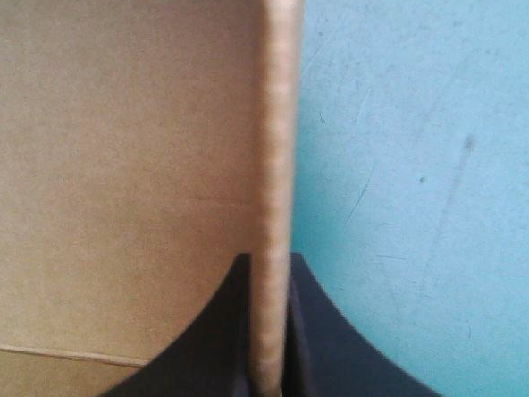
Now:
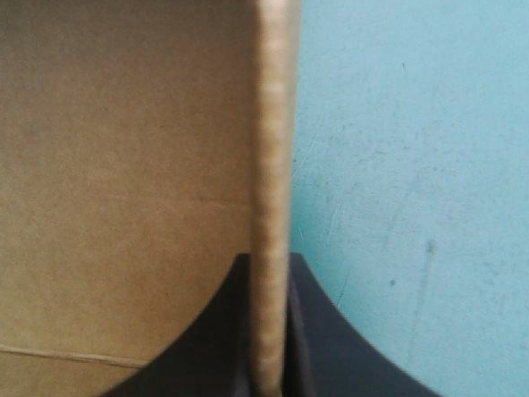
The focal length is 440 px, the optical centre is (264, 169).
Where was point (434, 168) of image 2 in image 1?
[487, 50]
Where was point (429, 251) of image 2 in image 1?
[467, 147]
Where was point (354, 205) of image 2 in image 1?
[387, 91]
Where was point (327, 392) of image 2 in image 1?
on the gripper
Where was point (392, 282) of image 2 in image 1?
[422, 180]
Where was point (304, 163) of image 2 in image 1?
[332, 37]
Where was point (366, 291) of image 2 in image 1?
[391, 188]
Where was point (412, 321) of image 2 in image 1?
[438, 221]
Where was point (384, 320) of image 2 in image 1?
[408, 219]
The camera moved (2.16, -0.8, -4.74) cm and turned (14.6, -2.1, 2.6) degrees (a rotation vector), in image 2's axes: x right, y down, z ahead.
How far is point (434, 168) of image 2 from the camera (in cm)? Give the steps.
In image 1: (487, 50)
Lens distortion: small
Corrected for the turn = (487, 50) rotated by (-14.6, 2.1, -2.6) degrees = (496, 154)
Parallax in x = 496 - 434 = 62 px
Pixels from centre = 496 - 264 = 232 px
Depth = (focal length * move right - pixels from centre * move ahead) / parallax = (440 * 2.16 - 232 * (-4.74)) / 62 = (950.4 - (-1099.68)) / 62 = 2050.08 / 62 = 33.1 cm
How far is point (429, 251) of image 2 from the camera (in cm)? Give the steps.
In image 1: (467, 147)
Lens distortion: small
Corrected for the turn = (467, 147) rotated by (-14.6, 2.1, -2.6) degrees = (492, 251)
Parallax in x = 492 - 429 = 63 px
Pixels from centre = 492 - 264 = 228 px
Depth = (focal length * move right - pixels from centre * move ahead) / parallax = (440 * 2.16 - 228 * (-4.74)) / 63 = (950.4 - (-1080.72)) / 63 = 2031.12 / 63 = 32.2 cm
